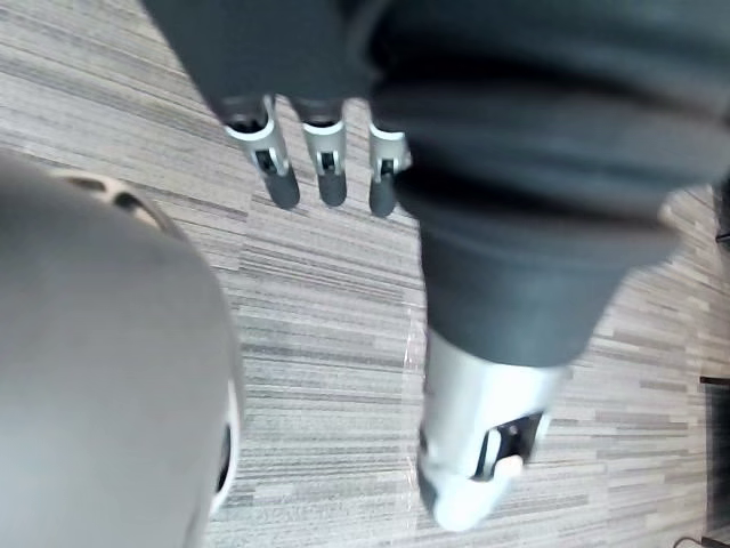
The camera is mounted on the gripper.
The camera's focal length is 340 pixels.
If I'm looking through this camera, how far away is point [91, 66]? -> 0.440 m.
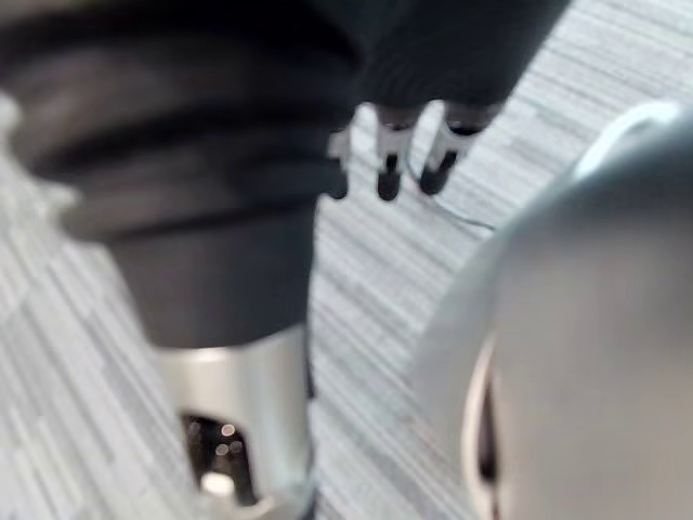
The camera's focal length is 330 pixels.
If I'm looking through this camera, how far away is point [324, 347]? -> 0.572 m.
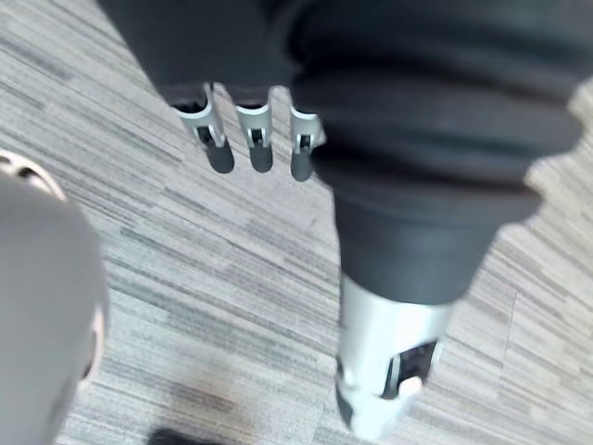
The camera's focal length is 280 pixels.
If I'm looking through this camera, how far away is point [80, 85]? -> 0.448 m.
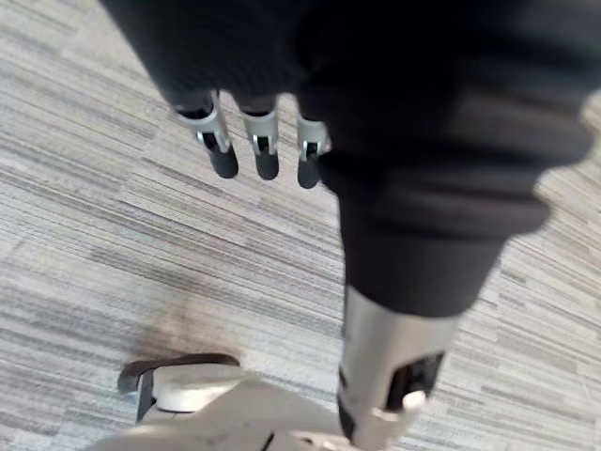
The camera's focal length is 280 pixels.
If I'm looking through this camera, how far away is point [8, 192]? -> 0.436 m.
